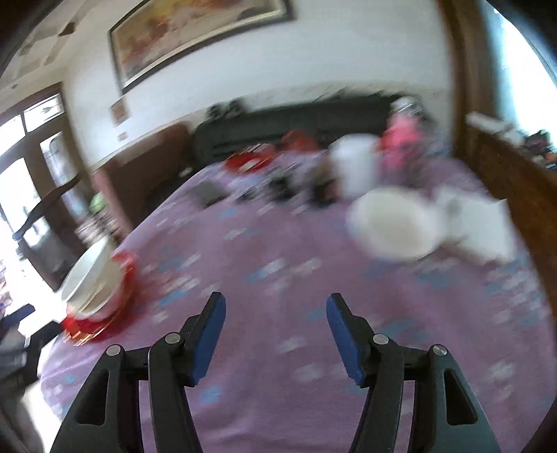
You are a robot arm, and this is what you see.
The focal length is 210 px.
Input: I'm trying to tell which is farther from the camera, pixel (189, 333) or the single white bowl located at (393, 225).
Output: The single white bowl located at (393, 225).
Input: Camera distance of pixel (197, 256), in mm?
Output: 362 millimetres.
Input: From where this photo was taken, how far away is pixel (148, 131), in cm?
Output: 178.8 centimetres.
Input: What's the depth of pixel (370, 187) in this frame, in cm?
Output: 39.4 centimetres.
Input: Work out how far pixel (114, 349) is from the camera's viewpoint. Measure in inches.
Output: 2.4 inches.
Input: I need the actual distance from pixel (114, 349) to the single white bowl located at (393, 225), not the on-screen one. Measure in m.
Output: 0.352 metres.
